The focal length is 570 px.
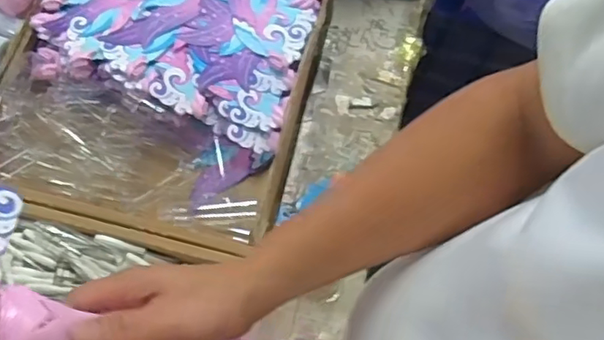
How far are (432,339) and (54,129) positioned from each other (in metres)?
0.472

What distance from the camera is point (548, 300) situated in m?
0.248

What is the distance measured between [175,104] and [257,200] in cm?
13.8

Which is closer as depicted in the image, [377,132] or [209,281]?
[209,281]

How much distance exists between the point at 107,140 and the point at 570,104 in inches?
18.23

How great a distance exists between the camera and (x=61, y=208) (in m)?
0.564

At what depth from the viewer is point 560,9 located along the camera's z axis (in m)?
0.311

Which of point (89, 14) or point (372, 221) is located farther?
point (89, 14)

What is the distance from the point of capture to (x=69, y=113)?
61.7 cm

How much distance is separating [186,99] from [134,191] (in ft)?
0.389

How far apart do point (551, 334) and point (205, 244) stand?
0.373 m

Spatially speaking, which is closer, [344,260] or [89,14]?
[344,260]

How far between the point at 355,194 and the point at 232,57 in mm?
343

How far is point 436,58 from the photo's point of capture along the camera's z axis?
1.092m

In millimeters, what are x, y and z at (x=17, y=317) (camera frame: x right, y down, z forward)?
(-150, 78, 285)

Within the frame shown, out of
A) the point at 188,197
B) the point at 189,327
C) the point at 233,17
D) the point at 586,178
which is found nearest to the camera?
the point at 586,178

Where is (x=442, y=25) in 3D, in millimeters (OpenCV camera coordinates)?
(232, -242, 999)

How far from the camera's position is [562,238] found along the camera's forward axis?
0.832 ft

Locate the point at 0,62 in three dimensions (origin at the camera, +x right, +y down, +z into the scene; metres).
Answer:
(-0.367, -0.131, 0.653)

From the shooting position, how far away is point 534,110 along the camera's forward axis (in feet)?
1.183

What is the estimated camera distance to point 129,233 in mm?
563

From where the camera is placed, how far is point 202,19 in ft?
2.198

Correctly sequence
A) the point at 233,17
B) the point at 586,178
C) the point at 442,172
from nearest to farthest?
the point at 586,178 < the point at 442,172 < the point at 233,17
